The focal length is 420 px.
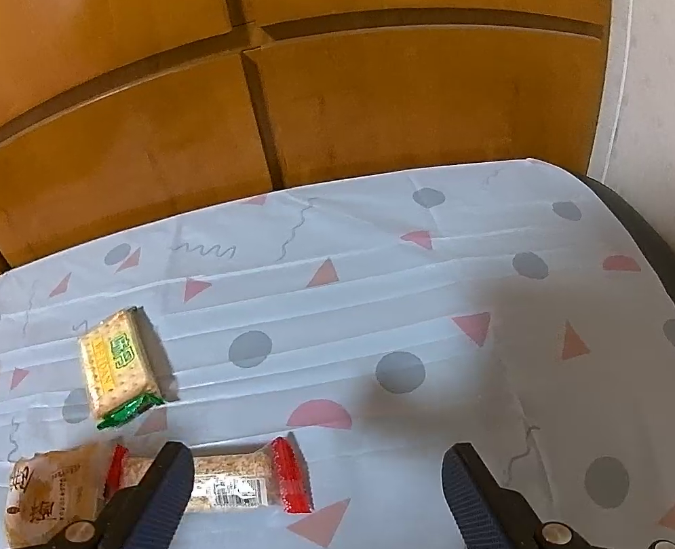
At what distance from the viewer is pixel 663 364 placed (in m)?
0.229

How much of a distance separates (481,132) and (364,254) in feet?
0.725

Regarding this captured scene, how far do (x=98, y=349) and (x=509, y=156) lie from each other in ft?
1.529

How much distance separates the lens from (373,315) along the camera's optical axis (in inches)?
11.45

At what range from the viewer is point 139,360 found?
0.859 feet

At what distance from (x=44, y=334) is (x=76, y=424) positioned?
12.2cm

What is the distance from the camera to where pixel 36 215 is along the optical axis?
0.399 m

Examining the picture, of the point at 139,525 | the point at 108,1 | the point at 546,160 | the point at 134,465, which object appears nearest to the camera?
the point at 139,525

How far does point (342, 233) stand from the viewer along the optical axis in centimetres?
36.1

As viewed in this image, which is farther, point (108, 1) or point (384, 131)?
point (384, 131)

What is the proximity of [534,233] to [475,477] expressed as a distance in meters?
0.298

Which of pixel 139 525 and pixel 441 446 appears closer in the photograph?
pixel 139 525

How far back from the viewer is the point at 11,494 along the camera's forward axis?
183 millimetres

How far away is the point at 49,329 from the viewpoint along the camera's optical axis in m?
0.320

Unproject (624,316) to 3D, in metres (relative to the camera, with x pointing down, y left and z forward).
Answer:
(0.024, -0.219, 0.264)

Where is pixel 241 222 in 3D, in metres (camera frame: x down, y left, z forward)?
(-0.050, 0.091, 0.391)

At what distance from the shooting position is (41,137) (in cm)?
34.4

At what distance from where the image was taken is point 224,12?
31.2 centimetres

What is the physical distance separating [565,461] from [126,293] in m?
0.361

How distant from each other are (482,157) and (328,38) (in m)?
0.219

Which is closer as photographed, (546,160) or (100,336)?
(100,336)

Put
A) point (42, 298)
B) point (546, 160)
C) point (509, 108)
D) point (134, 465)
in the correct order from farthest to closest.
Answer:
point (546, 160), point (509, 108), point (42, 298), point (134, 465)

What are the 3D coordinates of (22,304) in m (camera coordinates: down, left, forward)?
(0.019, 0.336, 0.355)
